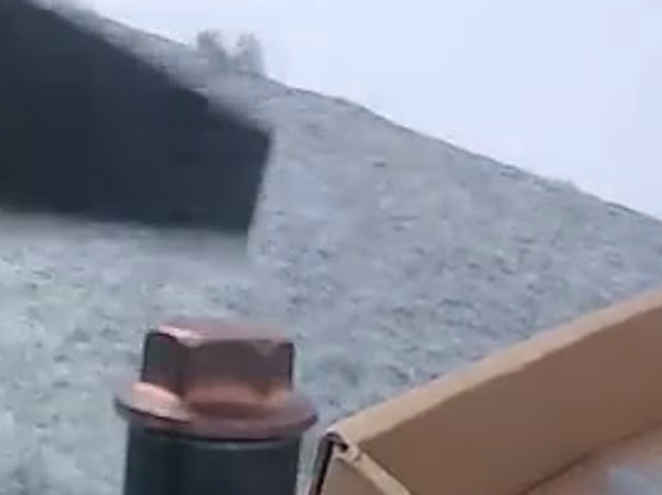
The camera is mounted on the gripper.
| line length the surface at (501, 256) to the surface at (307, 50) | 17 centimetres |
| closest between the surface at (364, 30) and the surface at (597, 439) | the surface at (597, 439) |
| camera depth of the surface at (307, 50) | 51 centimetres |
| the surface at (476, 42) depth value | 46 centimetres |
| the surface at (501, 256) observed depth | 38 centimetres |
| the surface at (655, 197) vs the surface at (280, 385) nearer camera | the surface at (280, 385) |
